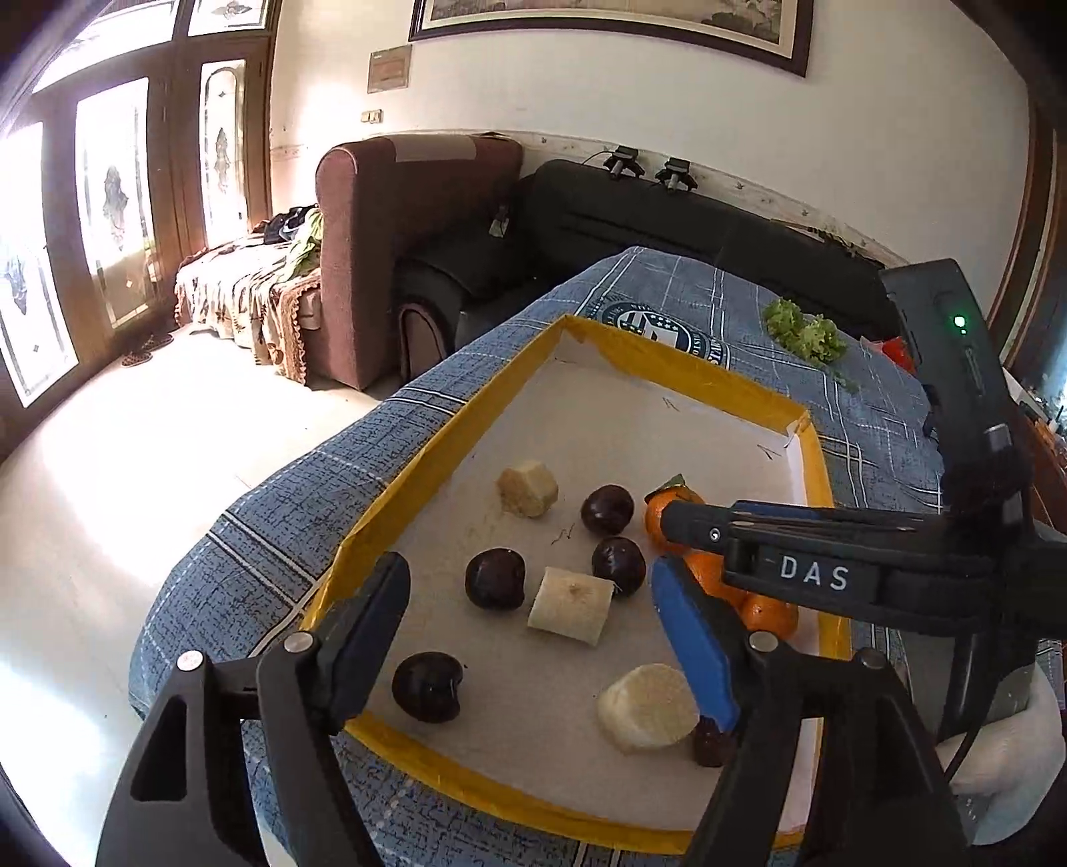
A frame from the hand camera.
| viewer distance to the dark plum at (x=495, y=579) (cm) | 16.7 |
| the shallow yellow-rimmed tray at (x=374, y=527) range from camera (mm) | 161 |
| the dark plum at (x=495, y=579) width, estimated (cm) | 2.6 |
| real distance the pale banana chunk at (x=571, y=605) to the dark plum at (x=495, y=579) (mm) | 34 |
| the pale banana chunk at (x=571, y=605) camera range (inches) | 6.1 |
